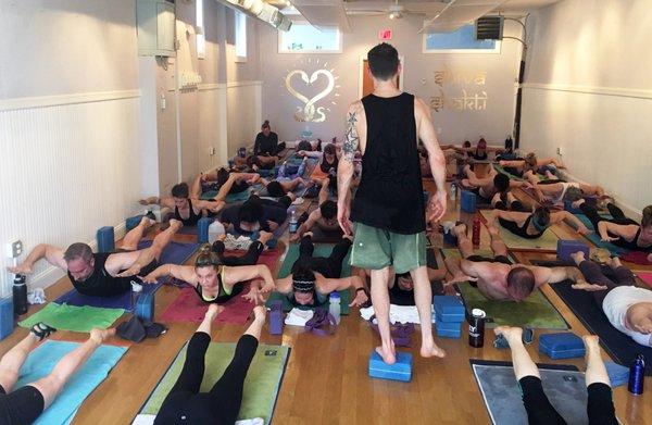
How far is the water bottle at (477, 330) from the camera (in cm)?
473.0
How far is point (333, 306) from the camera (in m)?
5.195
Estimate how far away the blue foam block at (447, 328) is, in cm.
493.8
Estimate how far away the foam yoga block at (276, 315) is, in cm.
489.8
